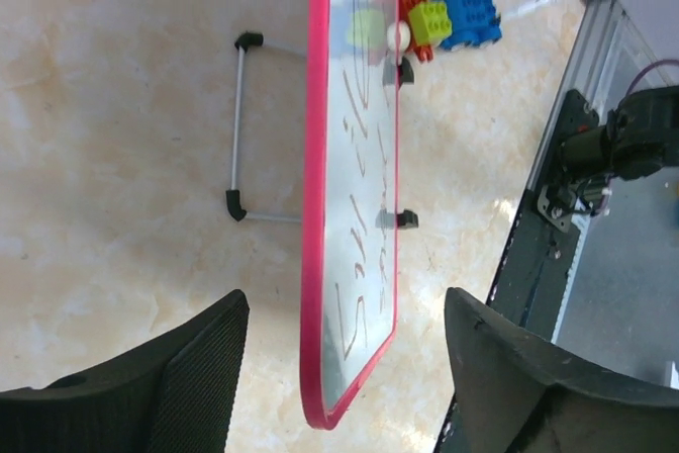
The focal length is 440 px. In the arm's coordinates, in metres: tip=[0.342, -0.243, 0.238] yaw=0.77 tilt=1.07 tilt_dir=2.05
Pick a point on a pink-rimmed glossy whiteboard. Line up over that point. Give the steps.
Pink-rimmed glossy whiteboard: pixel (334, 177)
Spot straight below the gripper: (340, 299)
Gap right in the image: about -0.006 m
Gap up in the image: about 0.041 m
Image right, in the arm's axes = (cos(yaw), sin(yaw)) = (cos(0.77), sin(0.77)) = (0.718, 0.696)
Image up, in the arm's axes = (-sin(yaw), cos(yaw)) = (-0.696, 0.718)
Move = gap right * image right + gap up * image up = -0.006 * (0.718, 0.696) + 0.041 * (-0.696, 0.718) = (-0.033, 0.025) m
New position = tip + move = (0.342, -0.243) + (-0.033, 0.025) = (0.309, -0.218) m
Length of the move = sqrt((-0.033)^2 + 0.025^2) = 0.041 m
Lined up before moving (within 0.02 m)? 0.041 >= 0.02, so no
